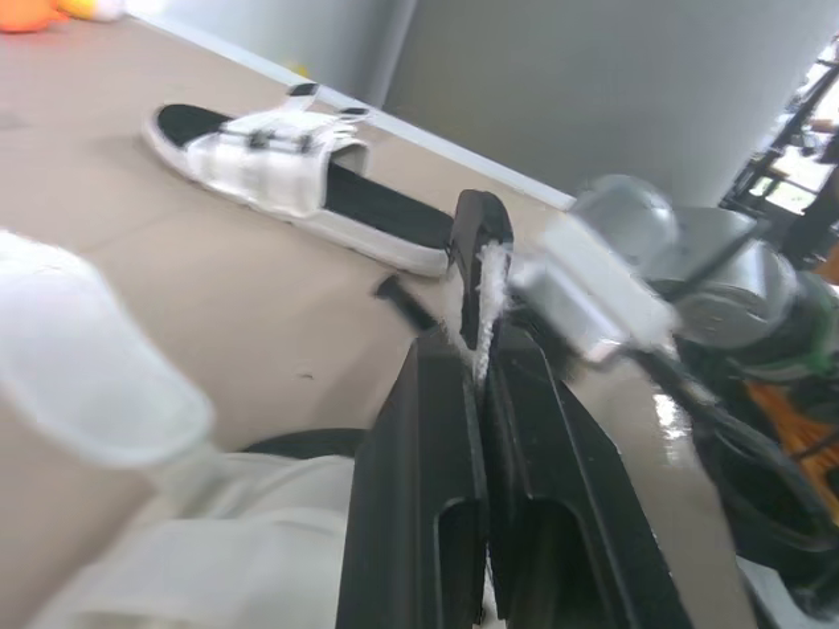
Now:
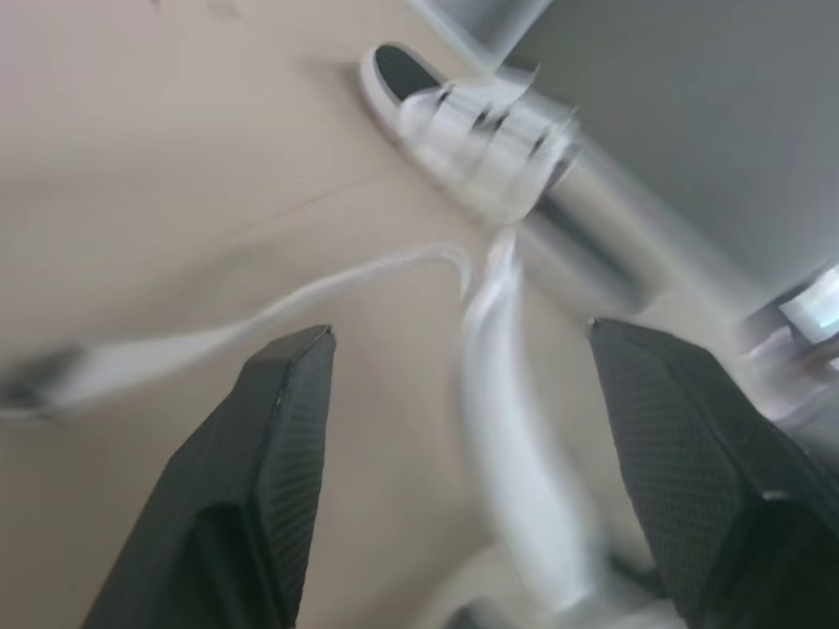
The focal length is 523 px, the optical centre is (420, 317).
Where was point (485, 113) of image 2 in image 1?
[259, 130]
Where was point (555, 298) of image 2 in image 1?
[380, 262]
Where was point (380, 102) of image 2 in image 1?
[169, 154]
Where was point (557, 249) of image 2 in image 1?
[360, 220]
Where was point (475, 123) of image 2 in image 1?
[252, 141]
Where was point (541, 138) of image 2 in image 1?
[308, 132]
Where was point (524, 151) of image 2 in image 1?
[294, 148]
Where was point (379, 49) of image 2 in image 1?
[160, 112]
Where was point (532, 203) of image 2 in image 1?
[323, 188]
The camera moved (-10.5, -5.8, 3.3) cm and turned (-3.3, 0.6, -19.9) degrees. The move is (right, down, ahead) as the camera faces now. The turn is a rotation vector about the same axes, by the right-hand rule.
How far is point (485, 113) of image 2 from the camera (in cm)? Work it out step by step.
In image 1: (259, 130)
Lens distortion: small
Corrected for the turn = (259, 130) rotated by (3.3, -0.6, 19.9) degrees = (330, 49)
Shift in x = 330 - 485 = -155 px
Pixels from centre = 330 - 420 = -90 px
Depth = (focal length * move right - pixels from centre * move ahead) / shift = (523 * (-10.5) - (-90) * 3.3) / (-155) = (-5491.5 - (-297)) / (-155) = -5194.5 / (-155) = 33.5 cm
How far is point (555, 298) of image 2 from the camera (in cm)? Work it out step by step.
In image 1: (380, 262)
Lens distortion: small
Corrected for the turn = (380, 262) rotated by (3.3, -0.6, 19.9) degrees = (401, 220)
Shift in x = 401 - 555 = -154 px
Pixels from centre = 401 - 420 = -19 px
Depth = (focal length * move right - pixels from centre * move ahead) / shift = (523 * (-10.5) - (-19) * 3.3) / (-154) = (-5491.5 - (-62.7)) / (-154) = -5428.8 / (-154) = 35.3 cm
